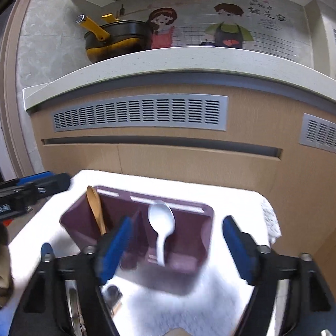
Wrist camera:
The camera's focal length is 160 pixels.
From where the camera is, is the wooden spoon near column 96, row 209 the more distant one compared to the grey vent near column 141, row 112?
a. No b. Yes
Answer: a
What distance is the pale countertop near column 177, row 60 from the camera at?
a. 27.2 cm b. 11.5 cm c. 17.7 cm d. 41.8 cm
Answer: a
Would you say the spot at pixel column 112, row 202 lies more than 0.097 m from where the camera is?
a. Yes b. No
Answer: a
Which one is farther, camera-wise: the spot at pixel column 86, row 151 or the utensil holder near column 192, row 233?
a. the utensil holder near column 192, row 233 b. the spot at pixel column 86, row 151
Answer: b
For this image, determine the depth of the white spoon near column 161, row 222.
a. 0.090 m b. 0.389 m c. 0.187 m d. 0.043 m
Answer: c
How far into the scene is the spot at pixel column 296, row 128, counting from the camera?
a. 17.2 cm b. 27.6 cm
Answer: b
